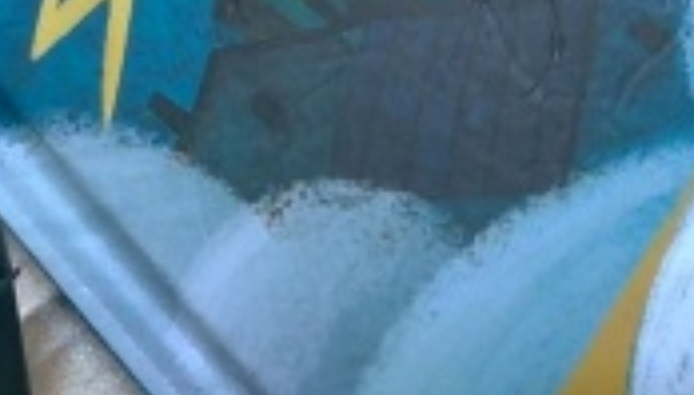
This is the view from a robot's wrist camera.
From the look of it, the spot at [472, 161] is 0.089m from the camera.
The estimated distance from the spot at [277, 89] to the spot at [404, 261] is 0.023m.
As the crow flies, the spot at [472, 161] to the spot at [508, 297] is 0.014m.
Seen from the camera, the spot at [257, 369] lies at a depth of 0.089m.
Measured from the camera, the spot at [508, 297] is 0.086m away.
